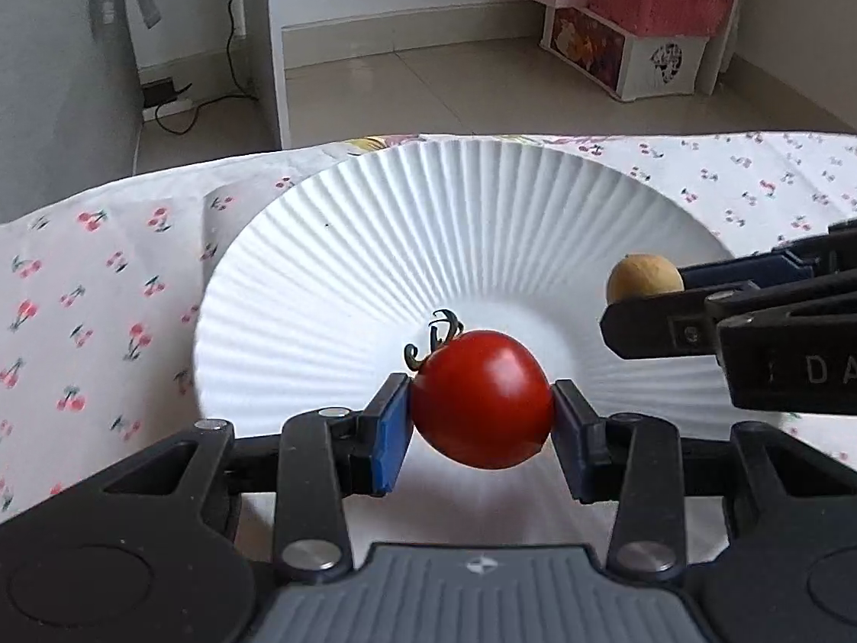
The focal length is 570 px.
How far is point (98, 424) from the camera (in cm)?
18.7
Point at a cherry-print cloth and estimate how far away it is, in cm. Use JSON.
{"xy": [41, 344], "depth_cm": 20.7}
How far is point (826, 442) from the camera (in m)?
0.212
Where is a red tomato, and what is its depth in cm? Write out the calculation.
Location: (478, 396)
Opposite edges: (426, 440), (539, 365)
Span in pixels = sqrt((539 - 426)**2 + (440 - 365)**2) = 136 px
Real span ~ 3.4 cm
Distance = focal length * real span / span in pixels = 570 * 3.4 / 136 = 14.2 cm
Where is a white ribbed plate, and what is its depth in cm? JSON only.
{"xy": [507, 234], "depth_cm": 25.9}
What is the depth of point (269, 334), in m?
0.193
